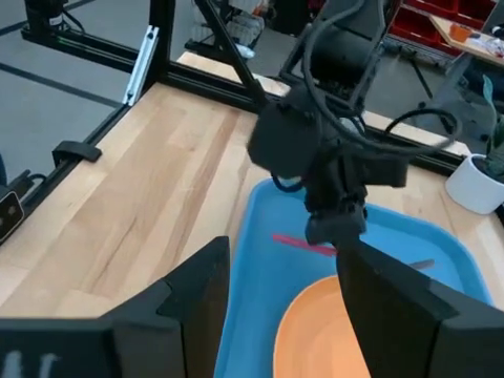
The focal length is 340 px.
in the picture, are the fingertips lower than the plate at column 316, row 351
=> No.
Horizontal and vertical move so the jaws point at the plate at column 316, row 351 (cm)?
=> That's 5.8cm to the right and 22.3cm down.
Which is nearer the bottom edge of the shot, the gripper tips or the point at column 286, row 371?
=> The point at column 286, row 371 is closer to the bottom edge than the gripper tips.
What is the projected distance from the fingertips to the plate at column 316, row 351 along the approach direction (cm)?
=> Around 17.5cm forward.
